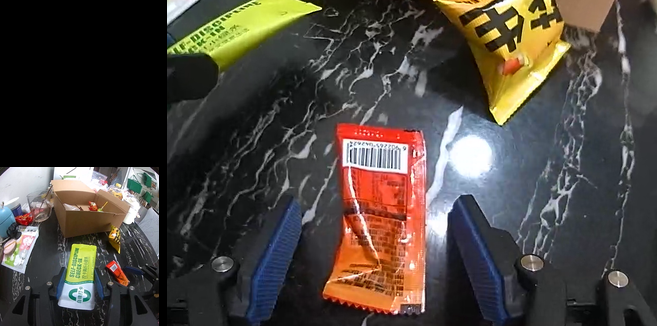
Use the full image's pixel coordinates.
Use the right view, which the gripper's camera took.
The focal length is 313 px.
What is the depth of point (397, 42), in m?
0.181
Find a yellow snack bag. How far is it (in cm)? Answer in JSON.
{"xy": [509, 33], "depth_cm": 13.3}
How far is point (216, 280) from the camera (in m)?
0.066
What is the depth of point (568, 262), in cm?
10.6
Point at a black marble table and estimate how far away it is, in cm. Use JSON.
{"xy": [611, 180], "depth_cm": 12.5}
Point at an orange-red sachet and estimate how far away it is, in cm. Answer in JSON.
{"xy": [380, 220], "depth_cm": 11.8}
